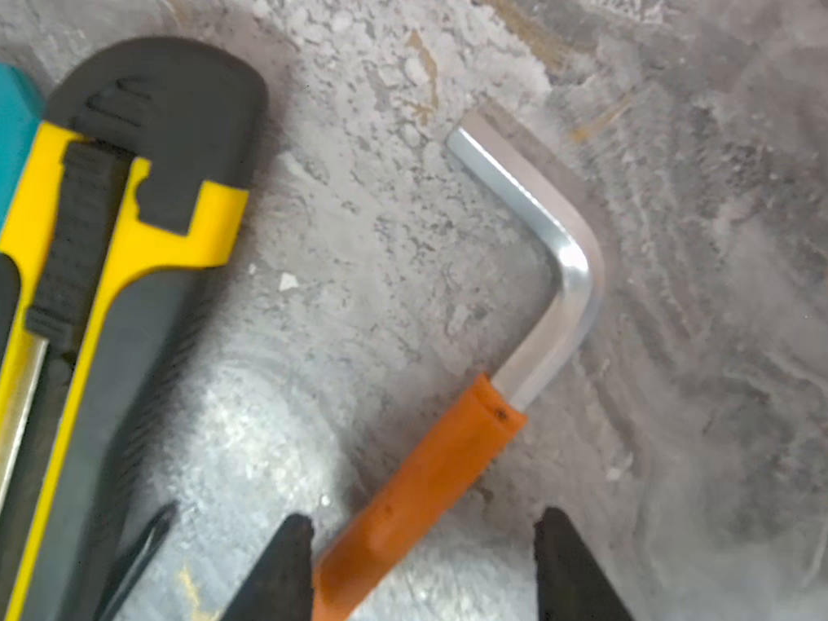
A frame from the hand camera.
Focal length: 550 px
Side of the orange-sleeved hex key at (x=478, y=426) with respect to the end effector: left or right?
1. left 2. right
2
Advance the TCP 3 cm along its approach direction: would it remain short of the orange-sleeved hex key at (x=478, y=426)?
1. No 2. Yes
1
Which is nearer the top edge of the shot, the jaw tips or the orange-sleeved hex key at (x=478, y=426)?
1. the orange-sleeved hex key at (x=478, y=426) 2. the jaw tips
1
